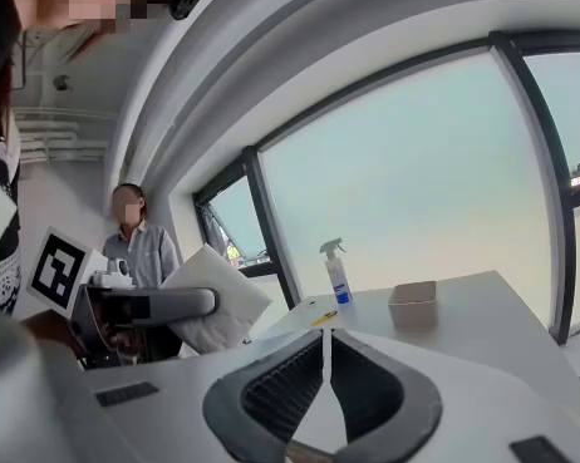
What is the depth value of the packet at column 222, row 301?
About 0.178 m
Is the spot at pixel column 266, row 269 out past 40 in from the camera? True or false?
True
